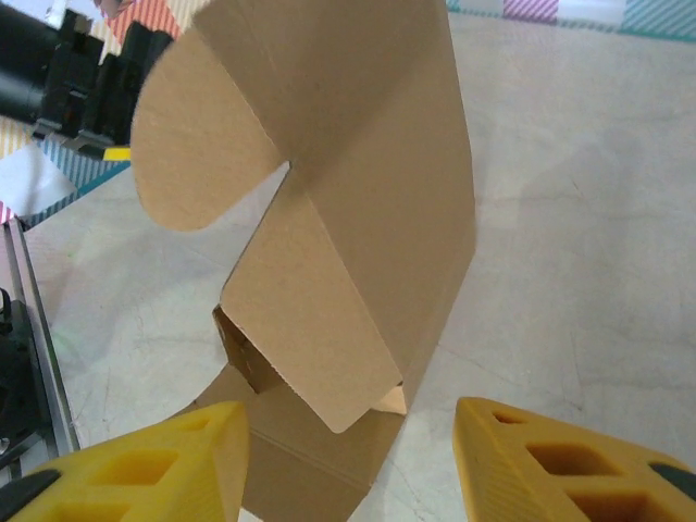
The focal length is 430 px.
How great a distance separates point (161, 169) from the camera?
121 millimetres

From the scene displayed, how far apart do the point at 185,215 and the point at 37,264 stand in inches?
20.25

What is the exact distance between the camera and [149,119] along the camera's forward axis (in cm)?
11.3

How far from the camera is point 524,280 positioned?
323mm

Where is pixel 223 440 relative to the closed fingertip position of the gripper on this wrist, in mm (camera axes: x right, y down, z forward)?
(-23, -3, -16)

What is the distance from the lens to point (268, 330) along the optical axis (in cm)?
15.9

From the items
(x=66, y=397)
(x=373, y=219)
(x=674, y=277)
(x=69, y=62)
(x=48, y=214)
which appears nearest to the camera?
(x=373, y=219)

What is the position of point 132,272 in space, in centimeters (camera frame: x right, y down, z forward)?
(-22.9, 1.1, 46.1)

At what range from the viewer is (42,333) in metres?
0.43

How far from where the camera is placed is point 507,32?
1.909 ft

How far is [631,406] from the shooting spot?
0.25 metres

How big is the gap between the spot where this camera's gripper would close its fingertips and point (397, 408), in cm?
19.4

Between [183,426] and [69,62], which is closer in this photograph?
[183,426]

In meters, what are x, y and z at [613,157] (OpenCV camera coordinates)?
(0.242, -0.094, 0.379)

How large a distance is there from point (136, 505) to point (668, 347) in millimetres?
310

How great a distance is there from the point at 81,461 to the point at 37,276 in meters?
0.55

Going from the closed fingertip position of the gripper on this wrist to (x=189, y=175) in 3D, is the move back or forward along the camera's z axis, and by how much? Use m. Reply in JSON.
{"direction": "forward", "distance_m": 0.032}

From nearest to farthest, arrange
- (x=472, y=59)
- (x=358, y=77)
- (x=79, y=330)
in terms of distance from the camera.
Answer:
(x=358, y=77), (x=79, y=330), (x=472, y=59)

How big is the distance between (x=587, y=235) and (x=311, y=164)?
276 mm

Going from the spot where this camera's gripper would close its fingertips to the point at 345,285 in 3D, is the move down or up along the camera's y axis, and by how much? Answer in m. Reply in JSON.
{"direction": "up", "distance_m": 0.026}

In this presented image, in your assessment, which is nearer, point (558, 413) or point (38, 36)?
point (38, 36)

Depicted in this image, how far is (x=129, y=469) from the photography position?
0.234ft

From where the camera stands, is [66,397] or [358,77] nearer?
[358,77]

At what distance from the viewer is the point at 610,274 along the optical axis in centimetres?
30.6

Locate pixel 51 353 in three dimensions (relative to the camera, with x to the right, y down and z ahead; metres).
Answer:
(-0.283, 0.089, 0.411)

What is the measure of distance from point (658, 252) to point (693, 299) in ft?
0.14

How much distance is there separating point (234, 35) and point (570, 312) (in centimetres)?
27.8
